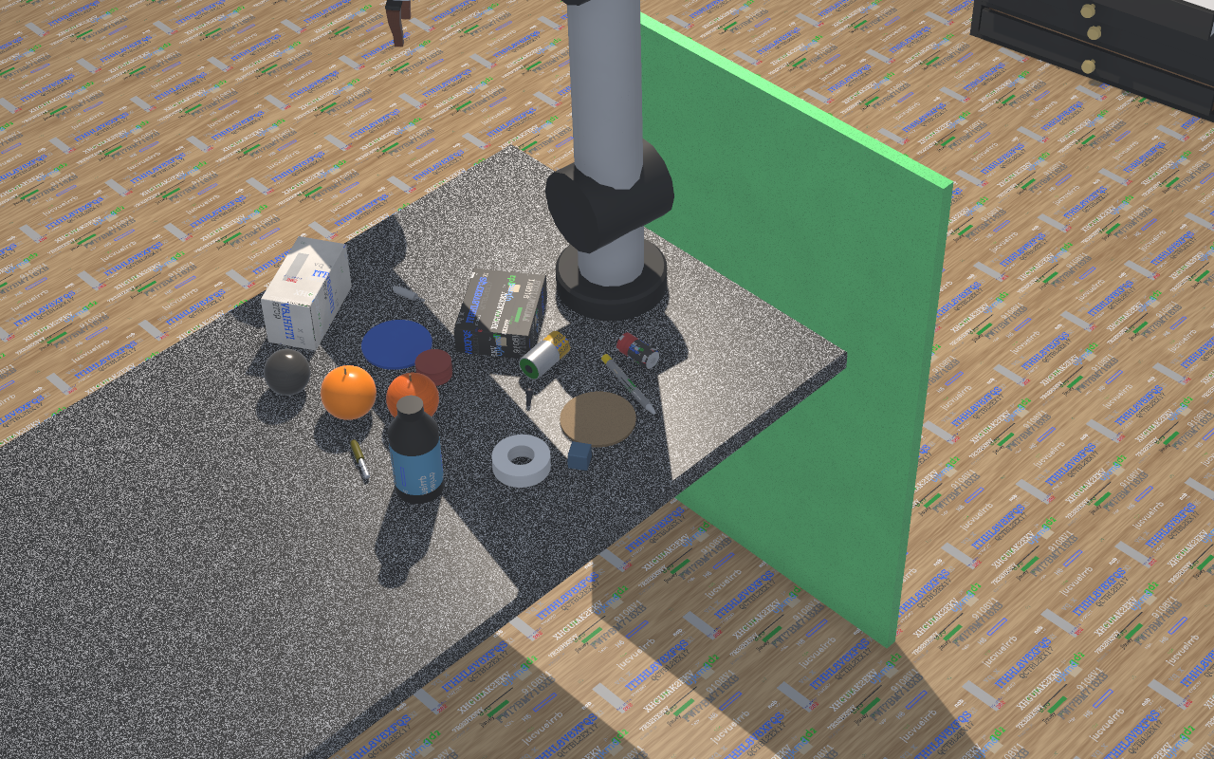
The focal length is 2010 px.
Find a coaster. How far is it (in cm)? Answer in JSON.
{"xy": [395, 343], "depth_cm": 252.7}
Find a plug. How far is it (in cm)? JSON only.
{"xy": [359, 457], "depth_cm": 237.6}
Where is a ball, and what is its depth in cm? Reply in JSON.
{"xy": [286, 372], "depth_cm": 242.9}
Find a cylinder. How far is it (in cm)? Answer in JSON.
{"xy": [434, 365], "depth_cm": 247.2}
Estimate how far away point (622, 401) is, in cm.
244.4
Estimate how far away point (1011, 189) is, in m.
3.872
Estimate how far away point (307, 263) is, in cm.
253.6
